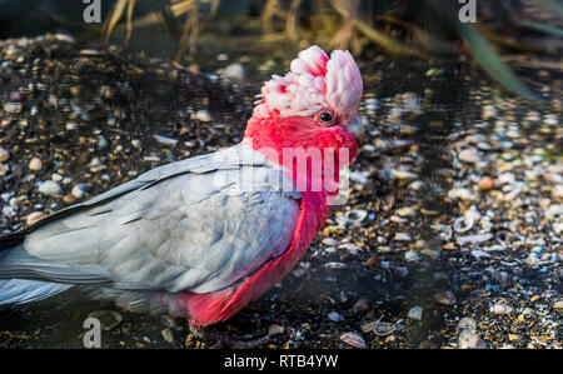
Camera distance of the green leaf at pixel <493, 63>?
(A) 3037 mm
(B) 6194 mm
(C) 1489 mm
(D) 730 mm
D
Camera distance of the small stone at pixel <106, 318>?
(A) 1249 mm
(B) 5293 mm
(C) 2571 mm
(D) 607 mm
D
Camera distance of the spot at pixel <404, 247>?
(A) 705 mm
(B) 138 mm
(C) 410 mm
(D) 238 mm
A
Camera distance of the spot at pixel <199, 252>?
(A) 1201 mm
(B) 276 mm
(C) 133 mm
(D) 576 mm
D
